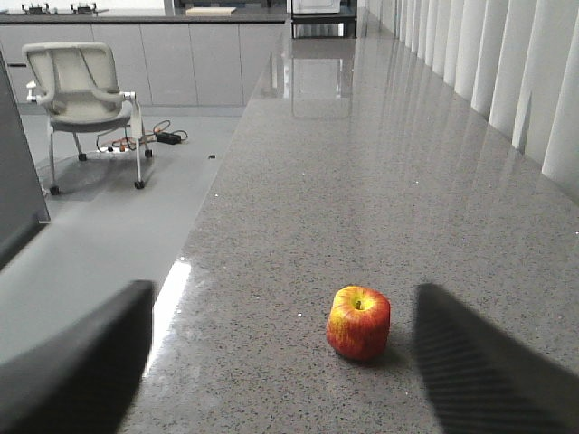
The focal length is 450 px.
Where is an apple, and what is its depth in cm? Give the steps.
Pixel: (358, 321)
Edges: (351, 358), (367, 287)
Size in the image = √((367 - 351)² + (358 - 287)²) = 73 px
Real size ≈ 7.5 cm
Depth = focal length · real size / size in the image = 450 · 7.5 / 73 = 46.2 cm
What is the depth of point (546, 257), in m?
0.646
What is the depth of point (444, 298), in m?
0.110
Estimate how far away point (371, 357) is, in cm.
48.2
